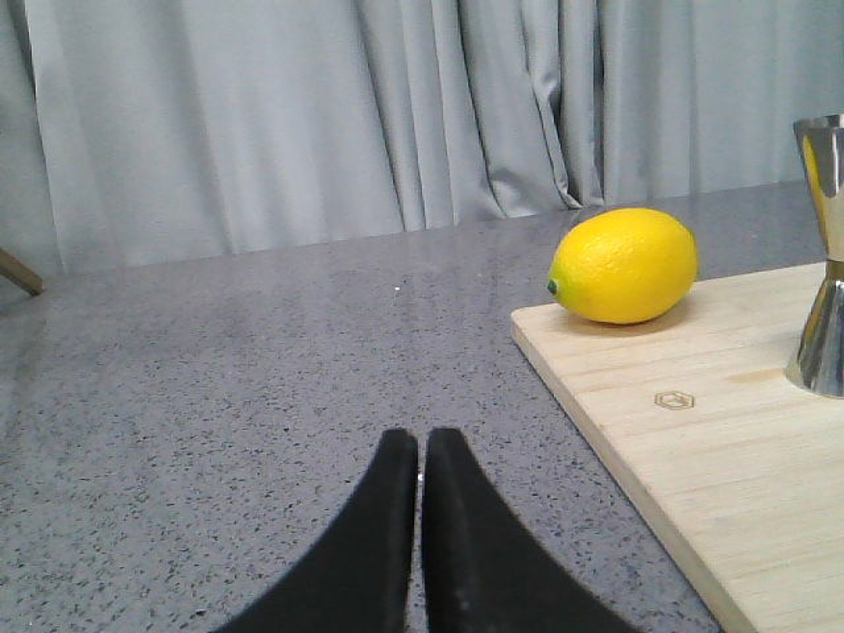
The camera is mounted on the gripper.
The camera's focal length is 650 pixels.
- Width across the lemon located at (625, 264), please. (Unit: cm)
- about 8.1 cm
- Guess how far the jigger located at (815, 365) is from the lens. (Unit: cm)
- about 28.7 cm
